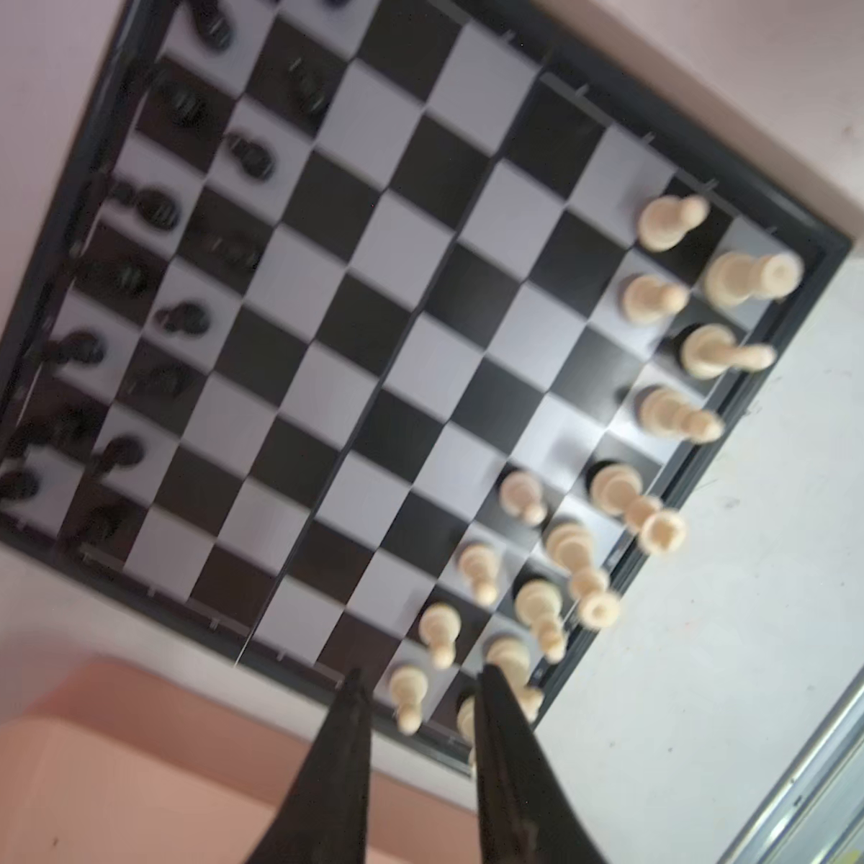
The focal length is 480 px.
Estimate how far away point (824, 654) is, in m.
0.229
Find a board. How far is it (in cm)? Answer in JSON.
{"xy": [397, 337], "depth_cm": 17.5}
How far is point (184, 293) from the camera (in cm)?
17.1
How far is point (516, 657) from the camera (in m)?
0.191
